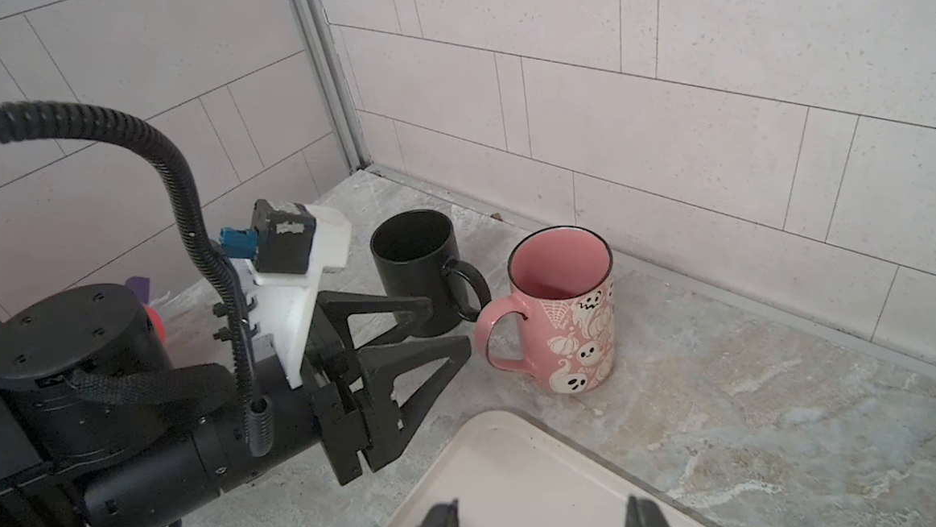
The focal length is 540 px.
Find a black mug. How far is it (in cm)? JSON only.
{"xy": [420, 264], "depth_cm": 50.9}
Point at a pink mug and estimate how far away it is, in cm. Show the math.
Pixel: (560, 261)
Edges: (531, 375), (592, 232)
Span in pixels = √((592 - 531)² + (375 - 232)²) = 155 px
Actual span ≈ 13.0 cm
Depth = focal length × actual span / span in pixels = 540 × 13.0 / 155 = 45.3 cm
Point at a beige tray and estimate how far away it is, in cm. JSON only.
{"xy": [544, 506], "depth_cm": 42.3}
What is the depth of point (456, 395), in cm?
51.4
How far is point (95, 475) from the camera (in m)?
0.249
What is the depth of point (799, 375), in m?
0.490
